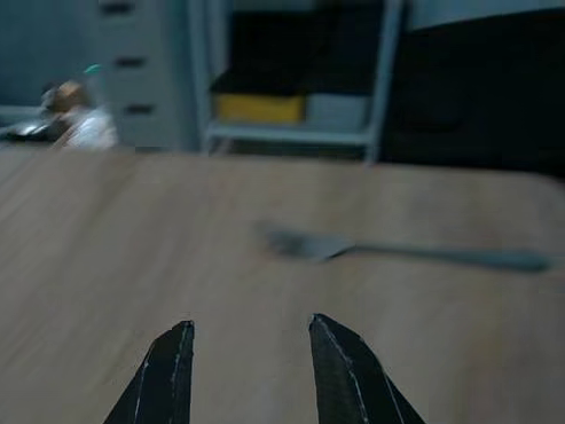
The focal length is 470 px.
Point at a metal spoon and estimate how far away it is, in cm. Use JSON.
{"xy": [285, 241], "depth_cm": 29.9}
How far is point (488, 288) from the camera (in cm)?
25.7
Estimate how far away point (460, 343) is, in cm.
23.3
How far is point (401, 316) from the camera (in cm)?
24.8
